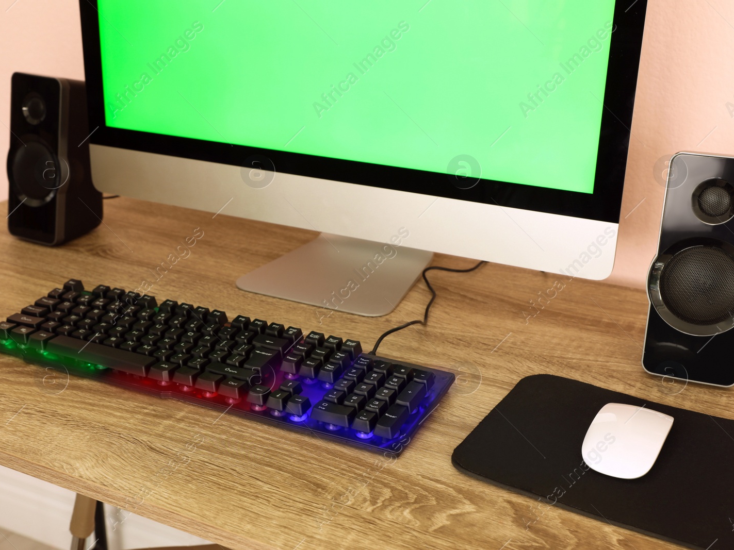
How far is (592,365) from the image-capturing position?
2.42ft

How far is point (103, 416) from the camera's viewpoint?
62cm

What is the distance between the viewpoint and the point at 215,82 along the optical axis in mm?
877

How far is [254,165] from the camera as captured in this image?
0.88 metres

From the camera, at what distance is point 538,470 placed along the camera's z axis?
553 millimetres

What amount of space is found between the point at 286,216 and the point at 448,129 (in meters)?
0.24

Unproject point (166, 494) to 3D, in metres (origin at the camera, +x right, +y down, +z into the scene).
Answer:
(-0.16, 0.17, 0.52)

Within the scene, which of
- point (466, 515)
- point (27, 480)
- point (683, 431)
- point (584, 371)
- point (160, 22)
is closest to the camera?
point (466, 515)

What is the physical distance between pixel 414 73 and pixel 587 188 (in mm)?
231

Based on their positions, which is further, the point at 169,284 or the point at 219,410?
the point at 169,284

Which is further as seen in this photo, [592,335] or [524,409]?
[592,335]

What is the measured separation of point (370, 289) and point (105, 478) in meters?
0.43

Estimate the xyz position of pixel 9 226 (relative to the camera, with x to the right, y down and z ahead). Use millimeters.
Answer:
(-551, -75, 1036)

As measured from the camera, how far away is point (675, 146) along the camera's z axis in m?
0.91

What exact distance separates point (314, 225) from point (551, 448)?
0.42 metres

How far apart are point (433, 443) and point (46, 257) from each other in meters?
0.67

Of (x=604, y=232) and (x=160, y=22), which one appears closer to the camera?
(x=604, y=232)

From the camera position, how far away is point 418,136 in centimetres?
79

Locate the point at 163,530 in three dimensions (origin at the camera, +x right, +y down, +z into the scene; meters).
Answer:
(-0.42, 0.53, 1.40)

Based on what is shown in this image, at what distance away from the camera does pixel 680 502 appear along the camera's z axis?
1.70 feet

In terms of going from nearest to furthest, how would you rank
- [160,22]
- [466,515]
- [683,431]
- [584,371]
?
1. [466,515]
2. [683,431]
3. [584,371]
4. [160,22]

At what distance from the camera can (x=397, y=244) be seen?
2.72 ft

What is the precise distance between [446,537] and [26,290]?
65 cm
